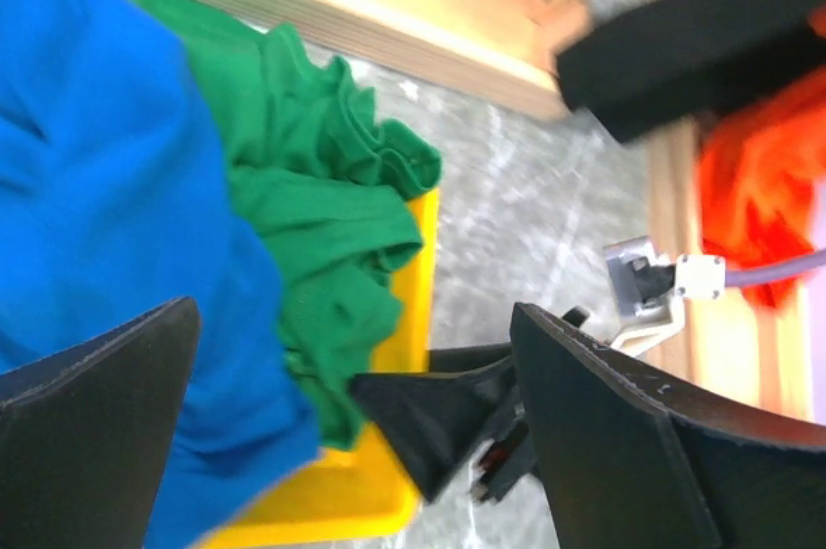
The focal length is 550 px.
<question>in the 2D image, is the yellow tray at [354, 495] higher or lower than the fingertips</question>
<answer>Lower.</answer>
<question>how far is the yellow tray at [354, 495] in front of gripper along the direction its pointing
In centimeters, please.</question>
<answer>1.6 cm.</answer>
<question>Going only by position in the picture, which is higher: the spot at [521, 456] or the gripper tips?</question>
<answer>The gripper tips.</answer>
